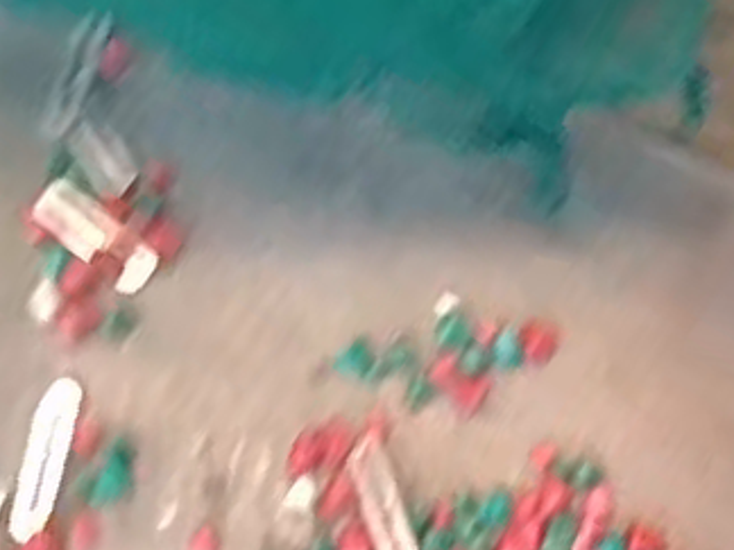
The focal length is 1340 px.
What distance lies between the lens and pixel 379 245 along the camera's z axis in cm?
56.5

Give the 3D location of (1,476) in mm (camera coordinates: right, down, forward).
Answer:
(-145, 80, 547)

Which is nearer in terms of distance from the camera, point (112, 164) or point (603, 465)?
point (603, 465)

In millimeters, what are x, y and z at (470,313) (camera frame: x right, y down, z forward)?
(42, 16, 548)

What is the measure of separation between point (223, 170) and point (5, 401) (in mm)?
129

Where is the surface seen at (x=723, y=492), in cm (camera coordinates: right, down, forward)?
(14.2, 8.7, 52.1)

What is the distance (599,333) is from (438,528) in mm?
103

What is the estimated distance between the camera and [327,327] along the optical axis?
0.56m

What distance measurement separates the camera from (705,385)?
0.53 m

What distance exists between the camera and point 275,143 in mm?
557

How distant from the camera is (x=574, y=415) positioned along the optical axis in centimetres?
53.5

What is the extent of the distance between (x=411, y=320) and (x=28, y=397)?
15.8 cm

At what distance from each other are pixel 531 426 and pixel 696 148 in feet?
0.46

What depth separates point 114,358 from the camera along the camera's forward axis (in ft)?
1.85

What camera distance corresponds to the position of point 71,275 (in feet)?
1.87

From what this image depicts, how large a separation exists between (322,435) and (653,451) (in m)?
0.13

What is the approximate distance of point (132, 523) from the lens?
544 millimetres

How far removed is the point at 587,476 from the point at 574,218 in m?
0.10

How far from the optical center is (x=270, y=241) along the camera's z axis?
0.58 m

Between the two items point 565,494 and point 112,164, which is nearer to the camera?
point 565,494
